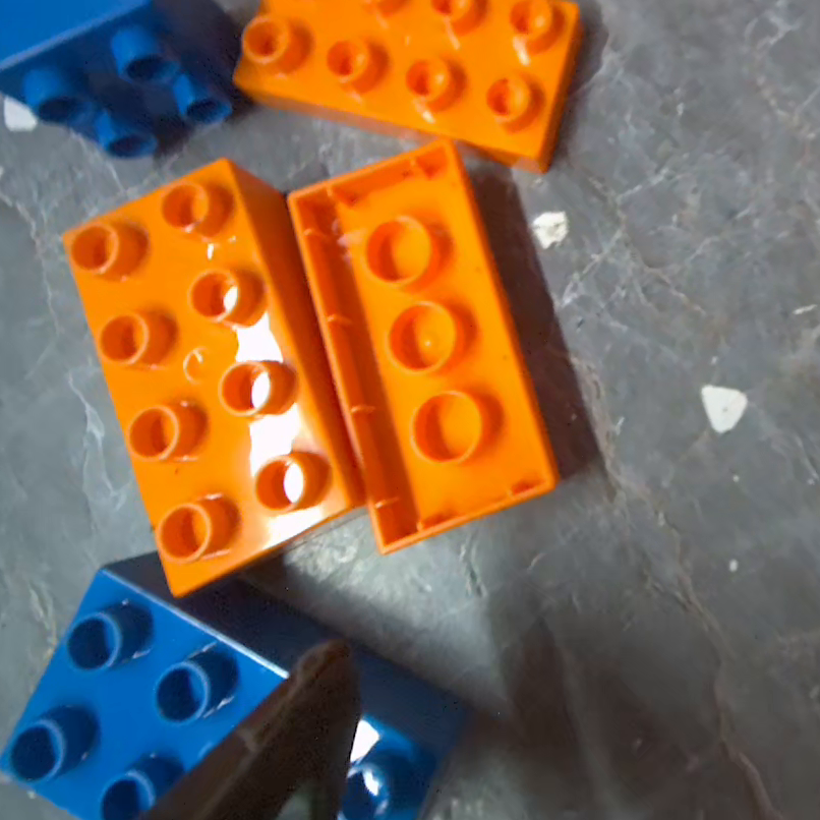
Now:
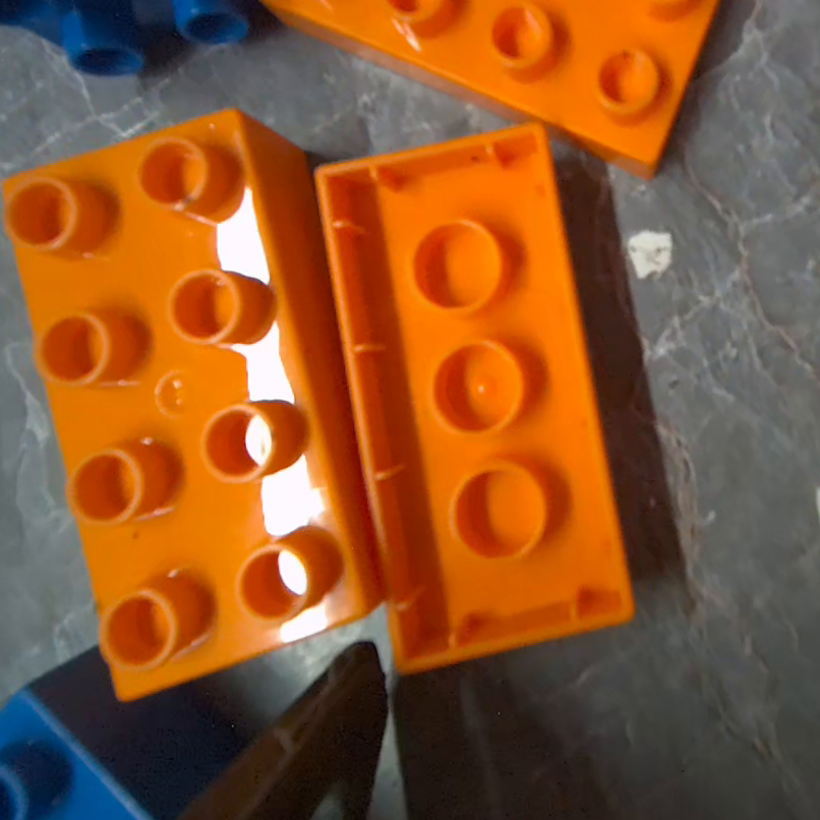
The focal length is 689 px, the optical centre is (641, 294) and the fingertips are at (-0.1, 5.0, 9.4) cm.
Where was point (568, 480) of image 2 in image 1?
[499, 399]
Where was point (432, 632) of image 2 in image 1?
[405, 524]
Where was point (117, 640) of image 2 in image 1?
[168, 542]
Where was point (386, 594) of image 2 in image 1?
[366, 496]
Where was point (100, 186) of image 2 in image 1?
[133, 226]
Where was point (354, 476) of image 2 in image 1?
[335, 411]
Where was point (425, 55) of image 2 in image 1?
[362, 105]
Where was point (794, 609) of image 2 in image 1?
[694, 485]
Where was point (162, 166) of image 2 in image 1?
[176, 203]
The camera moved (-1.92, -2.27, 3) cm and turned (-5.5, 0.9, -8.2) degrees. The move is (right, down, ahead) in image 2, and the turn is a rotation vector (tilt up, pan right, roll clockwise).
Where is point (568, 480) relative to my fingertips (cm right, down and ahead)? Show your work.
In image 1: (499, 399)
Lens distortion: small
Without the rotation = (499, 399) rotated by (5.5, -0.9, 8.2) degrees = (480, 311)
Shift in y = 311 - 480 = -169 px
Pixels from centre = 311 - 294 = 17 px
Depth = (focal length · move down - pixels from centre · move ahead) / shift = (689 · (-2.27) - 17 · 3) / (-169) = (-1564.03 - 51) / (-169) = -1615.03 / (-169) = 9.6 cm
Right of the camera ≈ -1.0 cm
Down from the camera ≈ 2.4 cm
Offset = (right, down, depth) - fingertips = (-1.0, 2.4, 9.6) - (-0.1, 5.0, 9.4) = (-0.9, -2.6, 0.2) cm
Is that point where the fingertips would close? no
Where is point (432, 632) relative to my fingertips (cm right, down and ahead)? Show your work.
In image 1: (405, 524)
Lens distortion: small
Without the rotation = (405, 524) rotated by (5.5, -0.9, 8.2) degrees = (374, 418)
Shift in y = 418 - 632 = -214 px
Pixels from centre = 418 - 294 = 124 px
Depth = (focal length · move down - pixels from centre · move ahead) / shift = (689 · (-2.27) - 124 · 3) / (-214) = (-1564.03 - 372) / (-214) = -1936.03 / (-214) = 9.0 cm
Right of the camera ≈ -2.7 cm
Down from the camera ≈ 4.2 cm
Offset = (right, down, depth) - fingertips = (-2.7, 4.2, 9.0) - (-0.1, 5.0, 9.4) = (-2.6, -0.8, -0.4) cm
Is that point where the fingertips would close? maybe
